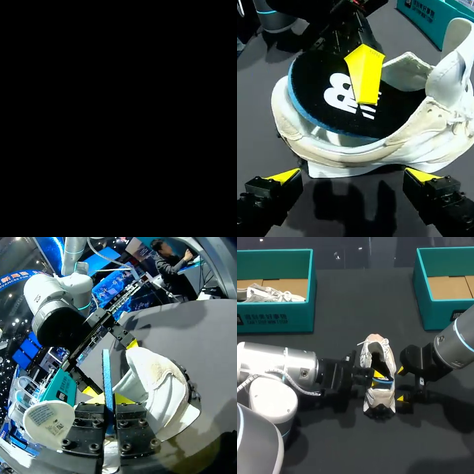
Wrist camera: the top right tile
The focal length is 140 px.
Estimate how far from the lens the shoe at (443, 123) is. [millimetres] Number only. 97
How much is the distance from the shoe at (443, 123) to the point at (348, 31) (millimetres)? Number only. 108
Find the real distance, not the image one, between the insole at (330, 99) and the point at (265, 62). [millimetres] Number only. 314
